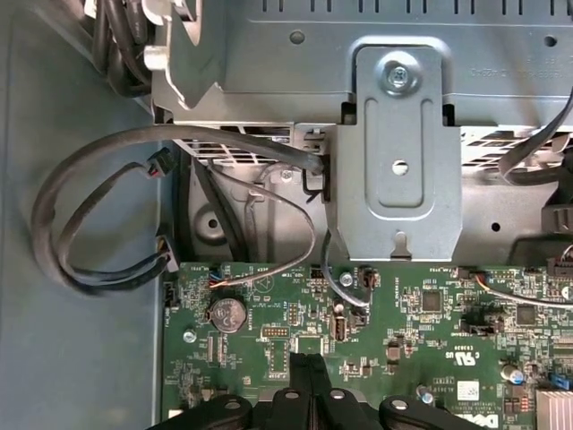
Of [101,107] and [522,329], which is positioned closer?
[101,107]

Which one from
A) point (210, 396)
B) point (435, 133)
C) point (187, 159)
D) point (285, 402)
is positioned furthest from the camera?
point (187, 159)

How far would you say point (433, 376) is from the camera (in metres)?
0.213

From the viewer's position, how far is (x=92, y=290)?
12.7cm

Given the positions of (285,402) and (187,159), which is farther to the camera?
(187,159)

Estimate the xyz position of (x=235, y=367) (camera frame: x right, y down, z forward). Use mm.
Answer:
(-31, 90, 213)

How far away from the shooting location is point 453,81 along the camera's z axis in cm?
13.7

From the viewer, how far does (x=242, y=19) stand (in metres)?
0.138

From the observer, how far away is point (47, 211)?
0.105 meters

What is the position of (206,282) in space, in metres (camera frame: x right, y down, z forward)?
(-0.049, 0.039, 0.216)

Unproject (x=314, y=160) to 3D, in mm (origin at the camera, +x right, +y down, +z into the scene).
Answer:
(11, -23, 139)

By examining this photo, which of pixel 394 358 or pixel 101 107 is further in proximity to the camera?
pixel 394 358

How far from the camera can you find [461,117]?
0.138 metres

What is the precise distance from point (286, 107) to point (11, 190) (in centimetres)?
9.4

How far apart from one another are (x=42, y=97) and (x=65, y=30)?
2.9 cm

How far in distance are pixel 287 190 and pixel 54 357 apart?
15.4 centimetres

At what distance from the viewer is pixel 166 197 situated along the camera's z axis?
22.1 cm

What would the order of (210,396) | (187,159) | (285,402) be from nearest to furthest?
(285,402), (210,396), (187,159)

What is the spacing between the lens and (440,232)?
13.4 centimetres

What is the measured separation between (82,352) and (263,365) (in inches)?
4.26

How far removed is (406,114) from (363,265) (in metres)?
0.105

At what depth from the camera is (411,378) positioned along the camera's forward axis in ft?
0.697

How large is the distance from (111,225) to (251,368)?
0.392 ft
